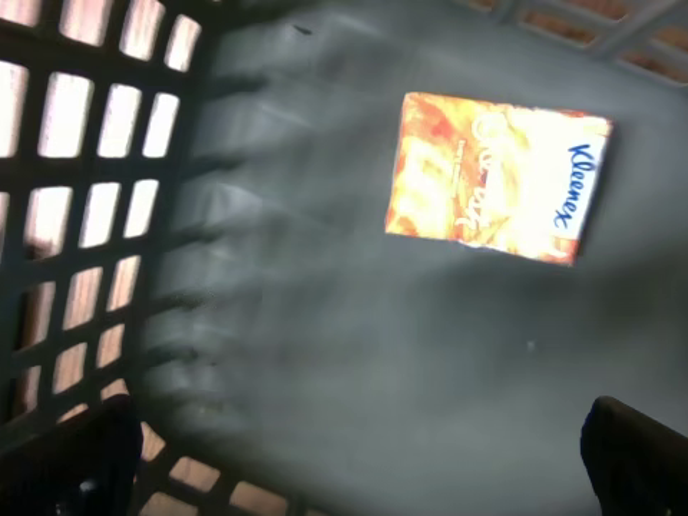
distance camera to the spot at x=122, y=423 (mm) = 94
camera depth of the spot at x=419, y=254 (mm) = 205
the spot at x=647, y=379 distance from viewpoint (mm) = 197
relative depth the spot at x=508, y=95 wrt the spot at x=52, y=215 (mm) = 31
